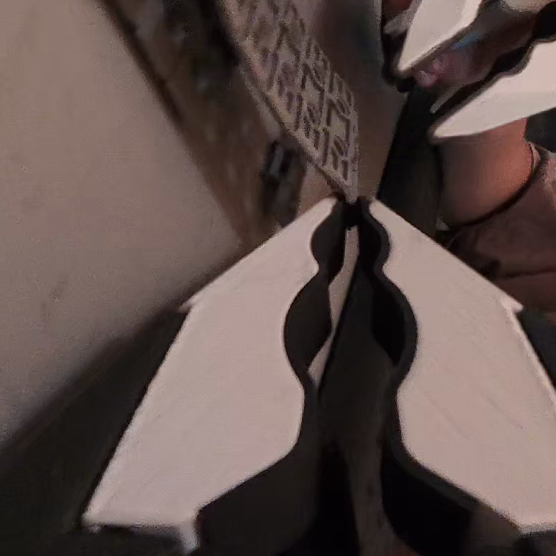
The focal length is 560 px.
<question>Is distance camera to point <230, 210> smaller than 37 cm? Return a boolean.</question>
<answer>True</answer>
